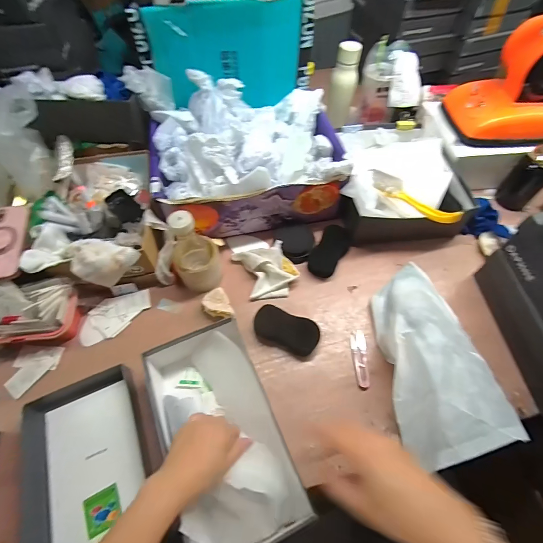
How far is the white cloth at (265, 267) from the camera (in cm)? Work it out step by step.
Edge pixels: (257, 247), (280, 298)
Real size across the line of sight ≈ 11.5 cm
Size in the image = √((280 − 257)² + (298 − 247)²) = 56 px
Focal length ≈ 310 px
Depth = focal length × real size ÷ size in the image = 310 × 11.5 ÷ 56 = 63.7 cm
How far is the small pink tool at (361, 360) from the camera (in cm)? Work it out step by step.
Edge pixels: (357, 330), (364, 390)
Real size across the line of sight ≈ 11.0 cm
Size in the image = √((364 − 357)² + (390 − 330)²) = 60 px
Depth = focal length × real size ÷ size in the image = 310 × 11.0 ÷ 60 = 56.8 cm
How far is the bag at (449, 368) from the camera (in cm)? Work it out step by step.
Edge pixels: (377, 291), (477, 457)
Real size across the line of sight ≈ 32.2 cm
Size in the image = √((477 − 377)² + (457 − 291)²) = 194 px
Depth = focal length × real size ÷ size in the image = 310 × 32.2 ÷ 194 = 51.5 cm
